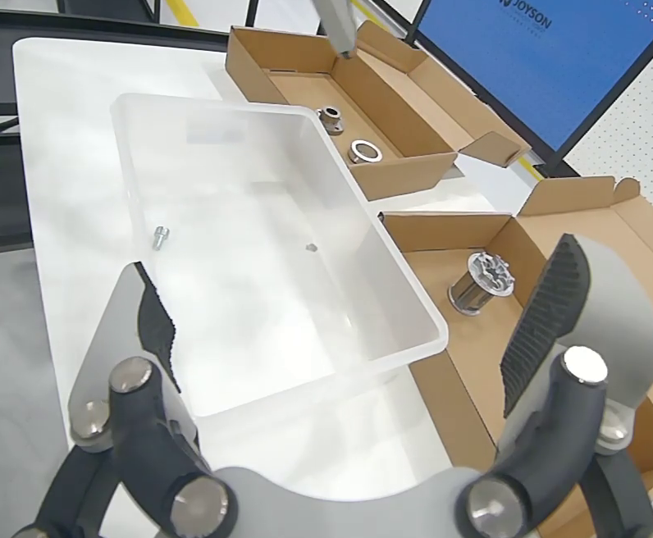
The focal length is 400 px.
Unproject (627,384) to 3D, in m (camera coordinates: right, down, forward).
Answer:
(0.060, 0.024, 0.077)

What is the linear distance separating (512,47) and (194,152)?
7.428ft

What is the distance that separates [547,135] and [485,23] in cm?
78.3

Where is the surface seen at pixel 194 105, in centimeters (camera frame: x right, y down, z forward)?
(-12.8, -15.3, 37.8)

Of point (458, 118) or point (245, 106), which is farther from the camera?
point (458, 118)

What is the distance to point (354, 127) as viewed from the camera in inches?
24.22

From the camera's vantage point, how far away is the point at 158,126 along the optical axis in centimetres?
38.5

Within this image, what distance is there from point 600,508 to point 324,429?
268 millimetres

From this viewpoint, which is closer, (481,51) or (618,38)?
(618,38)

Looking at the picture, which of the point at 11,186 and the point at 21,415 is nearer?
the point at 21,415

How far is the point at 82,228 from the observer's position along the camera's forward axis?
0.355 m

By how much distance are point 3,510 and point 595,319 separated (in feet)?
3.209

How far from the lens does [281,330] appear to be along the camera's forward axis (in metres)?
0.365

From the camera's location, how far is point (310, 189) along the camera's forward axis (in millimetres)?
454

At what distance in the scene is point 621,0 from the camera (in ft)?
5.049

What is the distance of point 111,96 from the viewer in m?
0.464

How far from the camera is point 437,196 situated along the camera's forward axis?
22.61 inches
